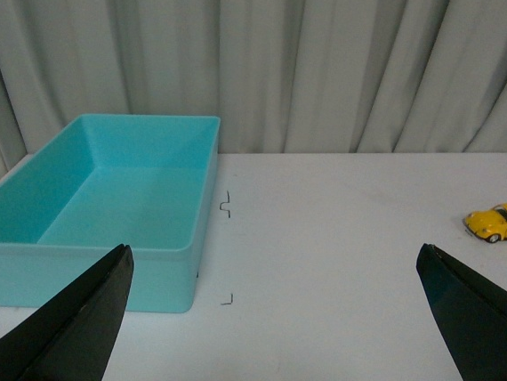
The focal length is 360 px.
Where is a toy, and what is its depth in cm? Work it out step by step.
Pixel: (496, 222)
Edges: (492, 208), (496, 241)
Apparent size = √((496 - 492)² + (241 - 208)²) = 33 px
Real size ≈ 4.5 cm
Distance from the camera = focal length · real size / apparent size = 360 · 4.5 / 33 = 49.1 cm
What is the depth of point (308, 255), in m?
0.454
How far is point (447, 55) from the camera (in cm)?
54.4
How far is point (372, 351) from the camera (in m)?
0.344
